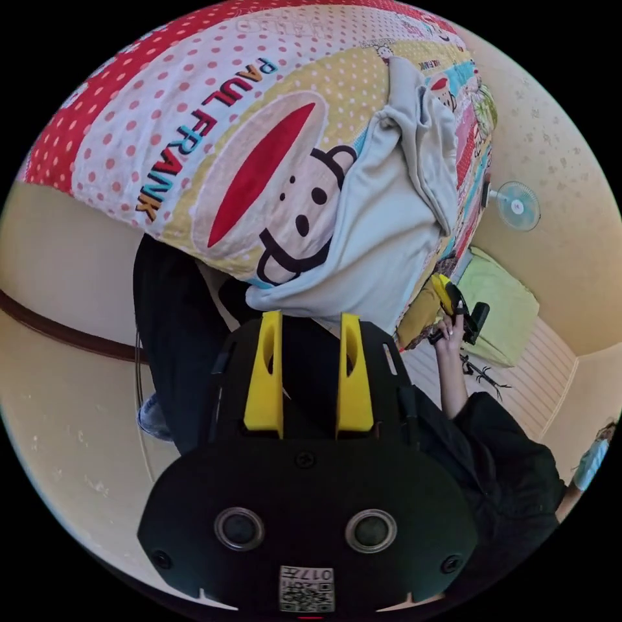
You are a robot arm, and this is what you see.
### Pick the farther one: the point at (321, 303) or the point at (363, 433).
the point at (321, 303)

### Tell me: the point at (275, 276) or the point at (244, 410), which is nearer the camera?
the point at (244, 410)

### From the camera, how far is the point at (307, 207)?
about 17.2 centimetres

